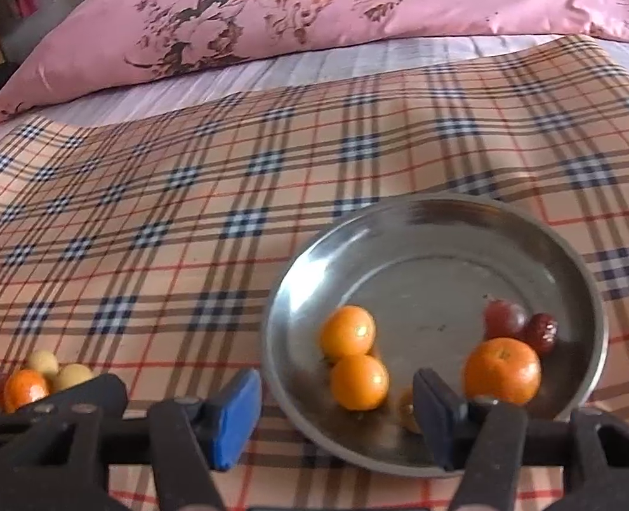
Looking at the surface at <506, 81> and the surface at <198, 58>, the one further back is the surface at <198, 58>.
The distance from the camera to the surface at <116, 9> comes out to 79.8 cm.
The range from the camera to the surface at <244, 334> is 32.6 cm.
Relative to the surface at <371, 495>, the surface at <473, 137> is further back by 19.4 cm.
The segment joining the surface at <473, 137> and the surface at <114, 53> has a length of 73.2 cm.
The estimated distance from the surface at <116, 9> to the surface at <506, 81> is 74.3 cm.
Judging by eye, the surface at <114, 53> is 81.4 cm from the camera.
